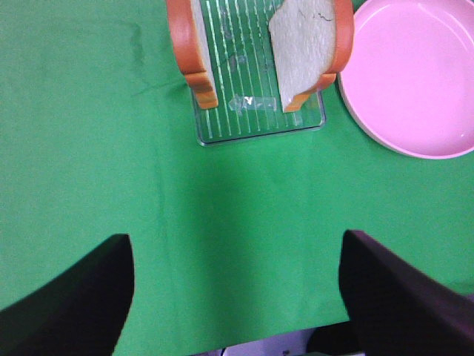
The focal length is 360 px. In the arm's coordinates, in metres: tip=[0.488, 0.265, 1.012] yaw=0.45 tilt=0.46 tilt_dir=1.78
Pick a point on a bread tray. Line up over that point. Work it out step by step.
Bread tray: pixel (252, 123)
Where the gripper would land: (199, 211)
Offset right in the picture ≈ 0.058 m
Offset up in the picture ≈ 0.100 m
Picture right, in the arm's axes = (cos(yaw), sin(yaw)) = (cos(0.45), sin(0.45)) = (0.900, 0.435)
Picture up, in the arm's axes = (-sin(yaw), cos(yaw)) = (-0.435, 0.900)
Move = offset right × picture right + offset up × picture up = 0.058 × (0.900, 0.435) + 0.100 × (-0.435, 0.900) = (0.009, 0.115) m
Goal = tip + move = (0.488, 0.265) + (0.009, 0.115) = (0.497, 0.380) m
Distance to move = √(0.009² + 0.115²) = 0.115 m
Lined up before moving (within 0.02 m)? 0.115 ≥ 0.02, so no
